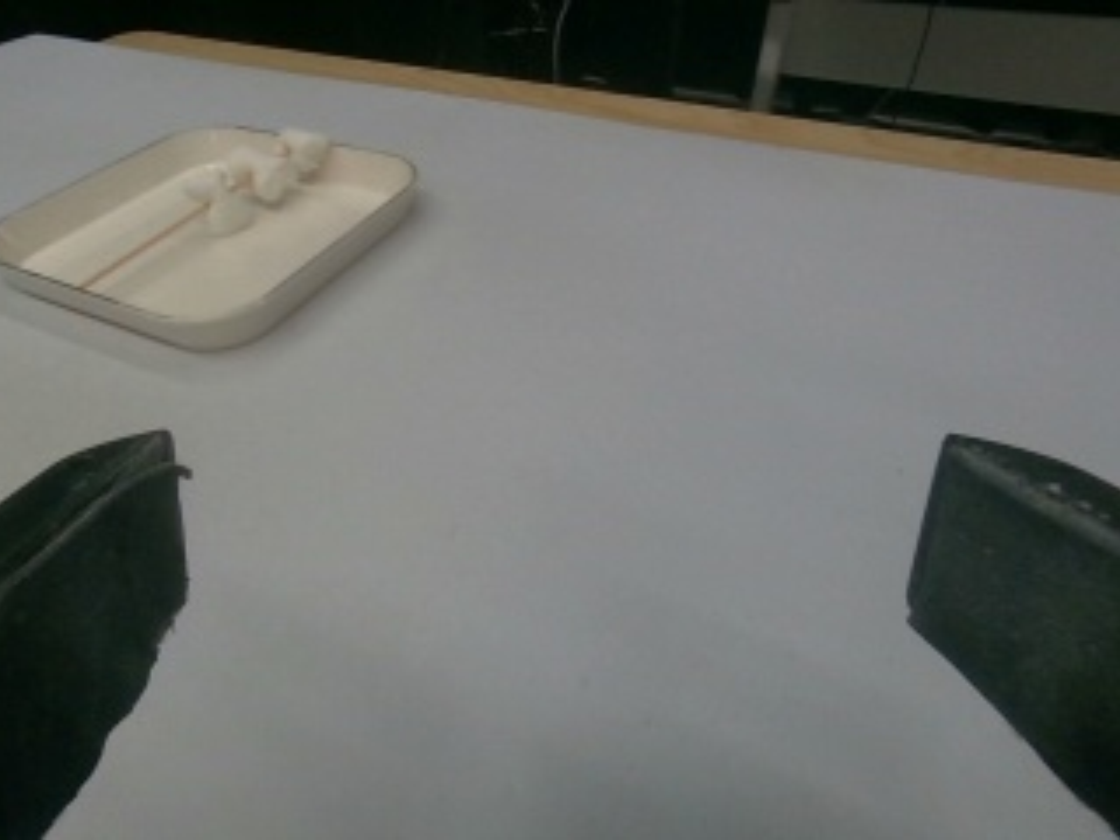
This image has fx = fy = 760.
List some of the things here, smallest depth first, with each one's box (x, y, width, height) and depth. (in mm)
- white cotton ball: [206, 178, 50, 60], 351 mm
- white cotton ball: [228, 147, 70, 56], 372 mm
- white cotton ball: [182, 164, 46, 39], 374 mm
- white cotton ball: [280, 130, 52, 45], 379 mm

